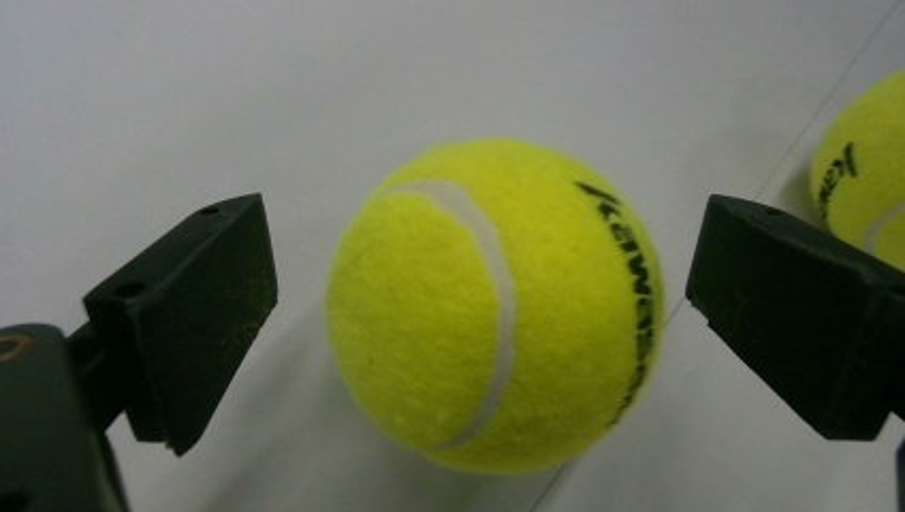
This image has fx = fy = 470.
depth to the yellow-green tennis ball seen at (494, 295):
7 centimeters.
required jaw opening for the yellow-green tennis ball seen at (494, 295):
6 centimeters.
